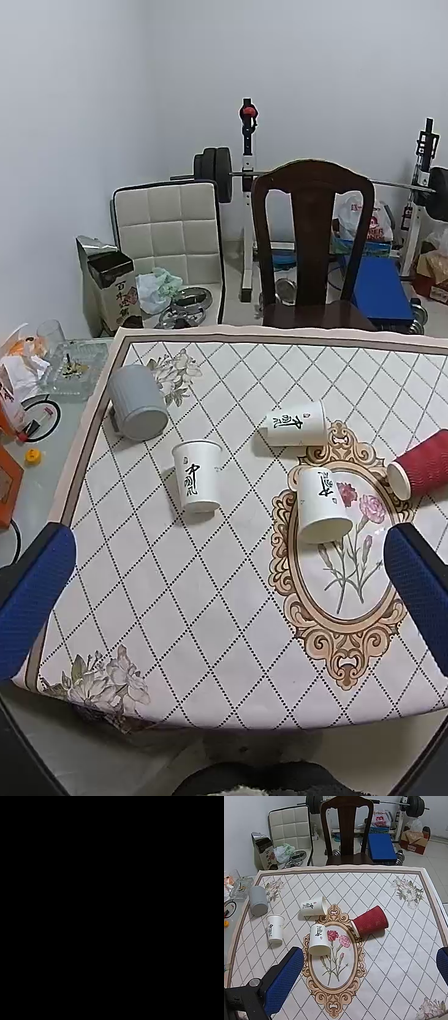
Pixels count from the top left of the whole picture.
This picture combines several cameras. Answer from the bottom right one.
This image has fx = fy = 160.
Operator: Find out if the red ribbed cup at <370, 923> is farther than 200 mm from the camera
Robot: yes
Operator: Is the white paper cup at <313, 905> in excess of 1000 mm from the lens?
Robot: no
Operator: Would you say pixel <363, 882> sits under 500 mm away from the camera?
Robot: no
